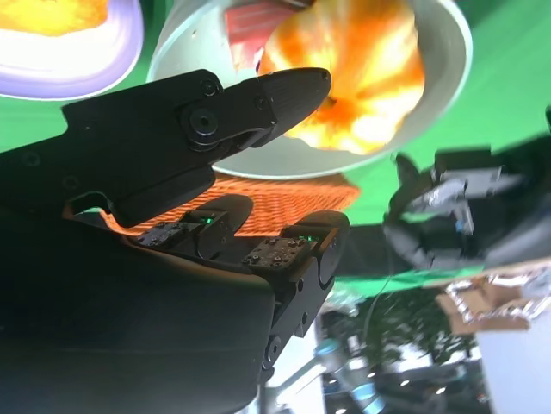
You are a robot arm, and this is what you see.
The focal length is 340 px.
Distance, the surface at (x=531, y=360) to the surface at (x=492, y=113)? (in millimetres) Best guess: 2137 millimetres.
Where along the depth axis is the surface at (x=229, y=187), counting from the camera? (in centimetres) Its depth is about 33.0 centimetres.
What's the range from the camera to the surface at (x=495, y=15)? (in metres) The surface at (x=495, y=15) sits about 0.282 metres away.
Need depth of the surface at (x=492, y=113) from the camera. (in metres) Roughly 0.419 metres.
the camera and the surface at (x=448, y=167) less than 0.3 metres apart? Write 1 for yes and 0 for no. 1
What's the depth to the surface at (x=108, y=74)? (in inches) Somewhere near 10.6 inches.
